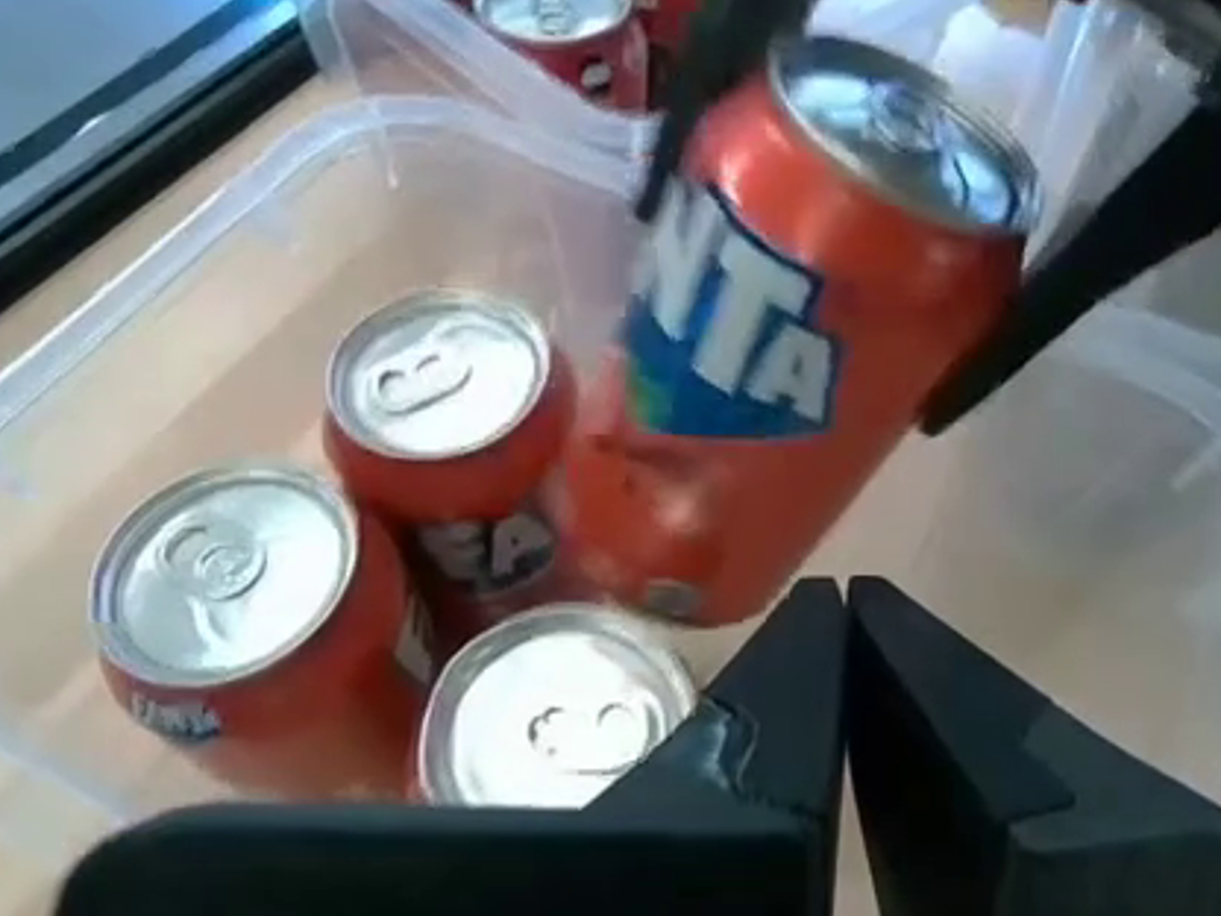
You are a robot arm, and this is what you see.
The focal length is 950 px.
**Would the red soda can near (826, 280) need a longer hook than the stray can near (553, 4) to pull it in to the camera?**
no

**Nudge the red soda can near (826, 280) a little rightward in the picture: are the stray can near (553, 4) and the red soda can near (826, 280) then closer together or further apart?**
further apart

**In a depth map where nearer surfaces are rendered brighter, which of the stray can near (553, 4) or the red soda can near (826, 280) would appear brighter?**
the red soda can

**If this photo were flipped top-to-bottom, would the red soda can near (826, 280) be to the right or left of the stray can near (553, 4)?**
right

